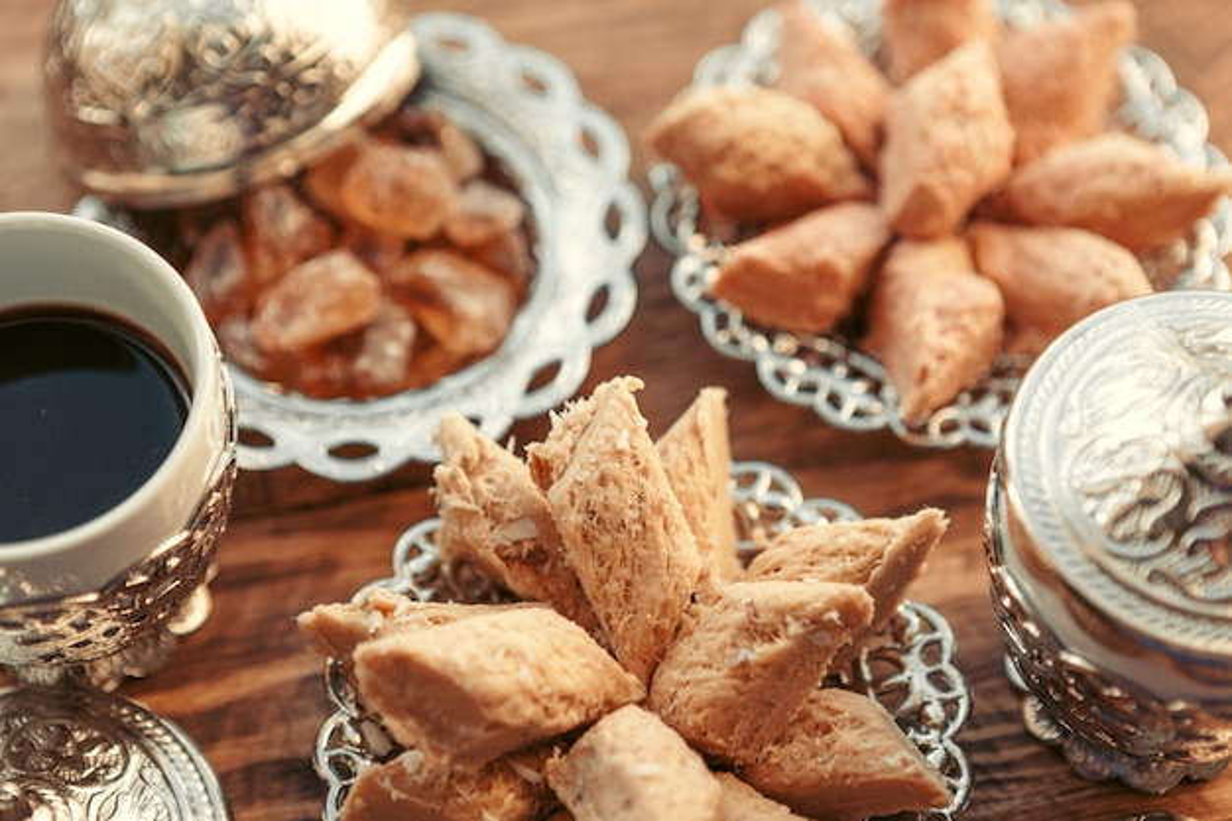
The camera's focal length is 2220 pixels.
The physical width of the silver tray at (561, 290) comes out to thirteen centimetres.
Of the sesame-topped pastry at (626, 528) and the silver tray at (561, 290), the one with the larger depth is the silver tray.
